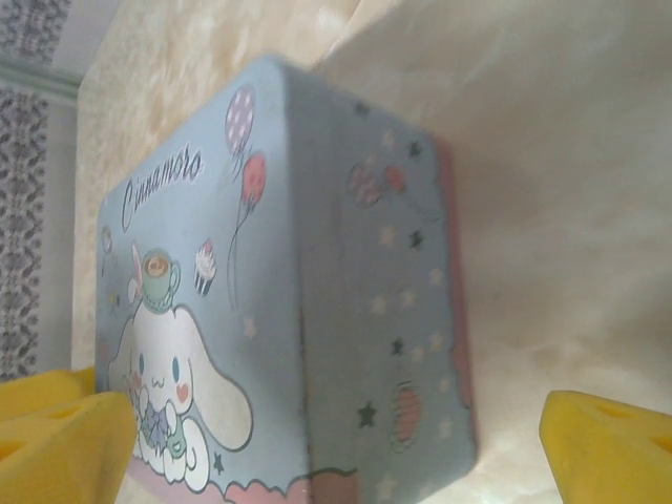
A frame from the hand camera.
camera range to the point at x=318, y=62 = 21cm
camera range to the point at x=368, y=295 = 11cm
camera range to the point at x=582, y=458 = 8cm
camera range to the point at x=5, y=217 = 63cm
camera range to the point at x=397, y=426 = 11cm
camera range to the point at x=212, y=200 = 12cm
